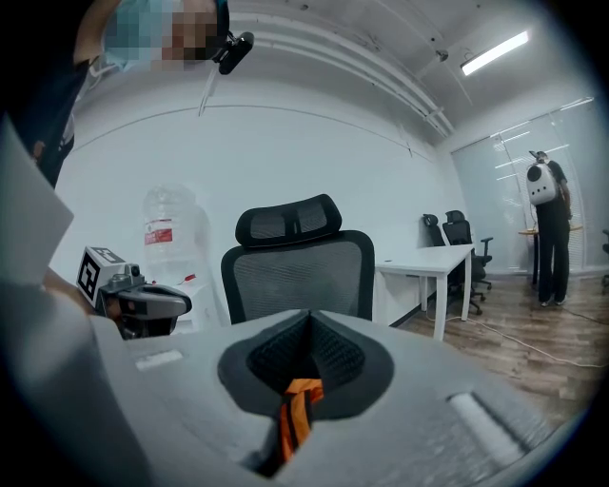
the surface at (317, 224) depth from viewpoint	47.9 centimetres
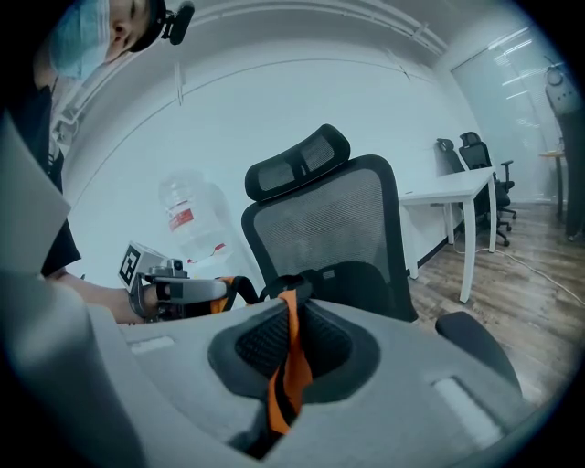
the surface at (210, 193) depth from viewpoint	76.6 centimetres
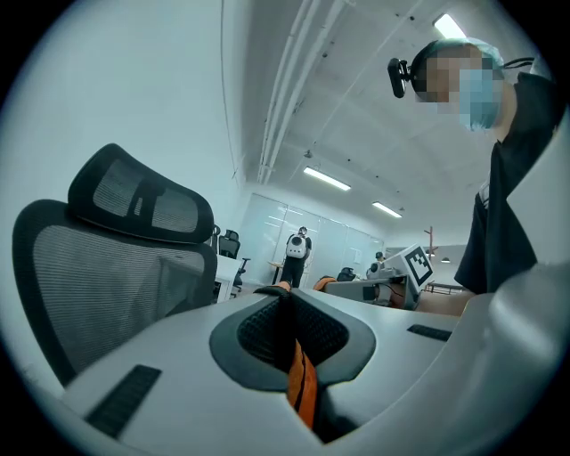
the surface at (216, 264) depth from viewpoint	46.6 centimetres
